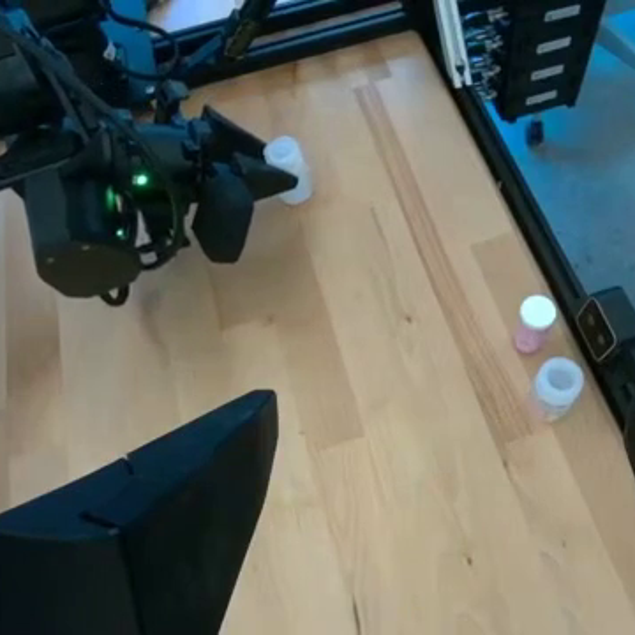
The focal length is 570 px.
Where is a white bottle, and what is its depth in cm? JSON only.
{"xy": [284, 157], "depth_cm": 51.9}
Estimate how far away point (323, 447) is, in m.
0.451
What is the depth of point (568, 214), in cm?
147.2
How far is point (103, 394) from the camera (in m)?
0.478
